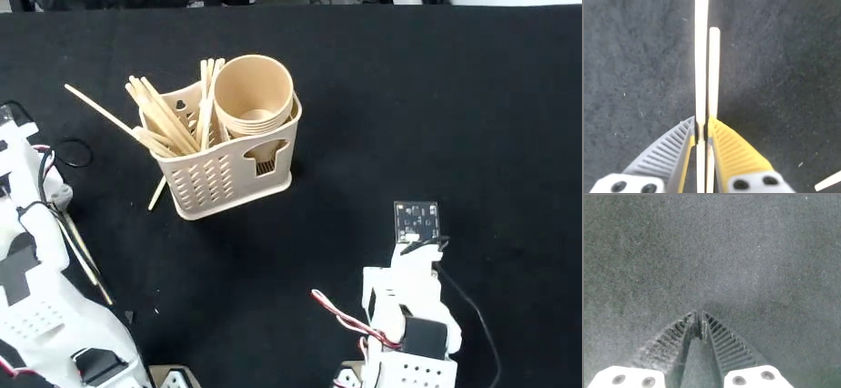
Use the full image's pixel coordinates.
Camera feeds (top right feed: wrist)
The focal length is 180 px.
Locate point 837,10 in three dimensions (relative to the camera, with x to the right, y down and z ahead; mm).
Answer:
(85, -55, 119)

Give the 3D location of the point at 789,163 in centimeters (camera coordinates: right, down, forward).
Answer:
(6.8, 5.8, 15.4)

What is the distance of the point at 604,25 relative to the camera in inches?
4.62

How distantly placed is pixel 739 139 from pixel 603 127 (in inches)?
4.10

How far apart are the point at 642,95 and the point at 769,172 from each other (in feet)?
0.327

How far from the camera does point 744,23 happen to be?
0.402 feet

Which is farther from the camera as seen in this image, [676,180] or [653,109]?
[653,109]

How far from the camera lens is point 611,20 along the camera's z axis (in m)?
0.116

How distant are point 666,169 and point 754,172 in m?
0.039

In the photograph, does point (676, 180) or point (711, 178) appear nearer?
point (676, 180)

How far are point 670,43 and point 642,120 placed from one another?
0.206ft

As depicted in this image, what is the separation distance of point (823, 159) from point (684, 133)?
122 millimetres

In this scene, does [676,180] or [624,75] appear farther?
[624,75]

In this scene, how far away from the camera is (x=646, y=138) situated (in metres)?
0.144

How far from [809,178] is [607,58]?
187mm

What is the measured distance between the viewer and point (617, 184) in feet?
0.233

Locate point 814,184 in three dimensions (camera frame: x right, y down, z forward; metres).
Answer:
(0.094, 0.080, 0.160)

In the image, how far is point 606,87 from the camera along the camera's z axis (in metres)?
0.130

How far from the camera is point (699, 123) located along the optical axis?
12.9 cm

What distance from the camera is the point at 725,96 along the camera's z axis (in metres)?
0.137

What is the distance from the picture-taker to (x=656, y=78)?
131mm
